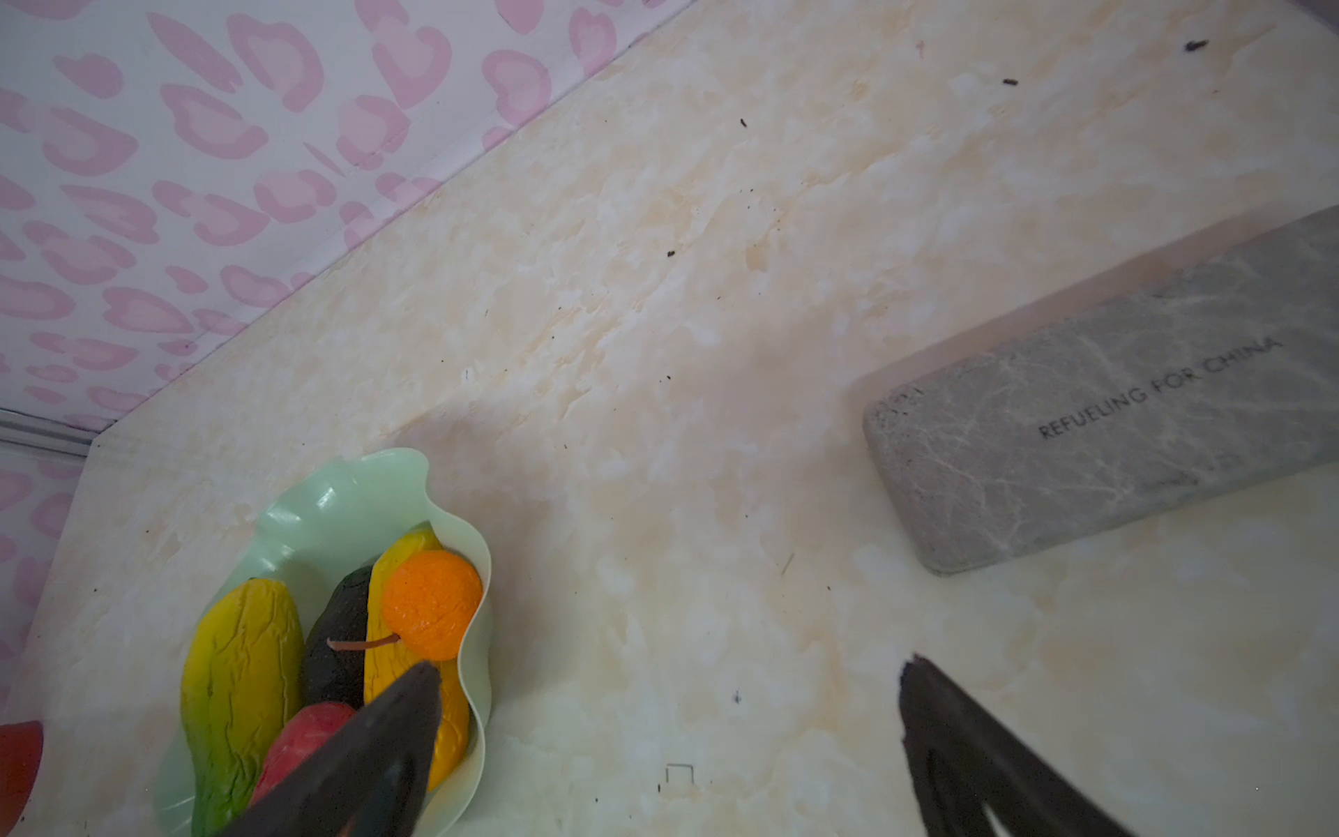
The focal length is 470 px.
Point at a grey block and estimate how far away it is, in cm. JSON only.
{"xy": [1169, 399], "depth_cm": 15.0}
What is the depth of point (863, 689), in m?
0.19
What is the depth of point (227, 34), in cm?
35.6
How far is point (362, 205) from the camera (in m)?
0.48
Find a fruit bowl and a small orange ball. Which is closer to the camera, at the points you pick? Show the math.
Fruit bowl: at (341, 515), depth: about 29.0 cm
Small orange ball: at (434, 588), depth: about 22.2 cm
Depths: 22.2 < 29.0
Answer: small orange ball
